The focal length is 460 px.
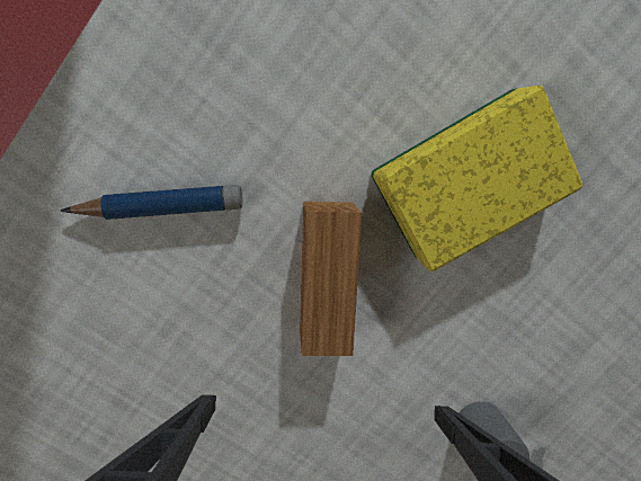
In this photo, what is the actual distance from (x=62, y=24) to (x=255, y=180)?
100.2cm

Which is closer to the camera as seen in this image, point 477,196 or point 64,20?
point 477,196

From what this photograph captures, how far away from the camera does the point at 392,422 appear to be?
0.286m

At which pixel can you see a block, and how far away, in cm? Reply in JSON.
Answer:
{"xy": [329, 277], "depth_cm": 22.8}

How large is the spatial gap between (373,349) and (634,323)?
0.160 m

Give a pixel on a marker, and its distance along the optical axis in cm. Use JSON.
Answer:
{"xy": [161, 203], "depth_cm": 23.0}

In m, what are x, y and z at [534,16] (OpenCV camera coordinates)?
(0.107, -0.112, 0.235)

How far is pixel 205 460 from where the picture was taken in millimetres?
282

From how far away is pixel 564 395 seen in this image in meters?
0.291

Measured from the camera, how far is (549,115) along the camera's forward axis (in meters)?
0.219

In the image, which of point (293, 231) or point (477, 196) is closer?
point (477, 196)

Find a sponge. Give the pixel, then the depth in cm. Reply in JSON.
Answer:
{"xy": [479, 177], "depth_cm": 22.4}

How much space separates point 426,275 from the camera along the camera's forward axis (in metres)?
0.264

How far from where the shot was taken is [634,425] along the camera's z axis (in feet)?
0.987

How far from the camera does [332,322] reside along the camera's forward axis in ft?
0.767

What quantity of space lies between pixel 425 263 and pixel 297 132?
0.305ft

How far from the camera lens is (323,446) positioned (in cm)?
28.7

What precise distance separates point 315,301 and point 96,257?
120 mm

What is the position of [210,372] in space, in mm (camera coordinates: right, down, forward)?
(-64, 76, 268)

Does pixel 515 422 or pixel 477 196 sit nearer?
pixel 477 196
